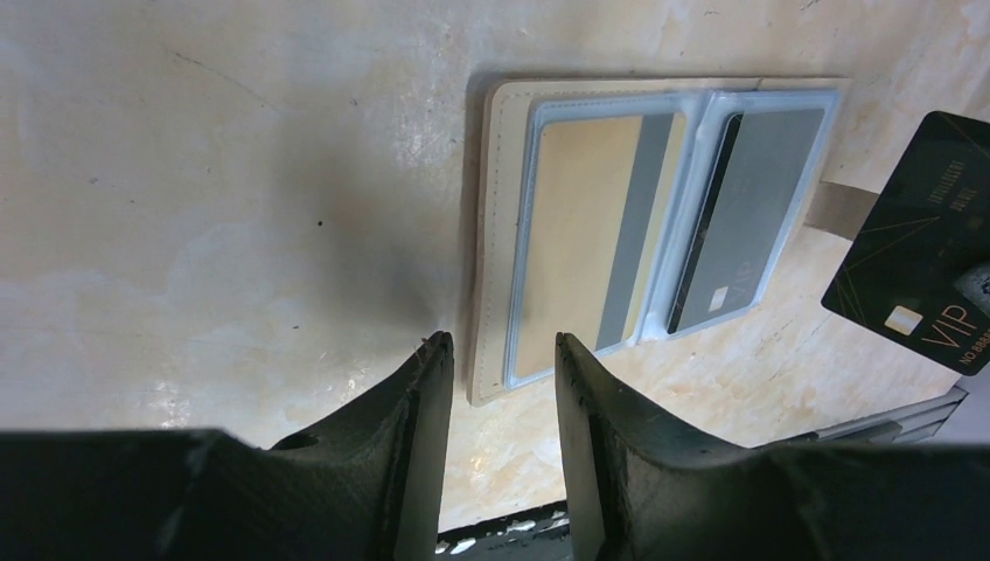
<question>Going to the dark grey card at 768,140 and then back again, does the gripper move leftward first, in the camera's view?</question>
<answer>no</answer>
<question>If only the left half of the picture were blacked out, would the dark grey card at 768,140 be mostly blacked out too?</question>
<answer>no</answer>
<question>Hand placement for shoving the black VIP card at 908,289 away from the gripper: right or left side of it, from the camera's view?</question>
<answer>left</answer>
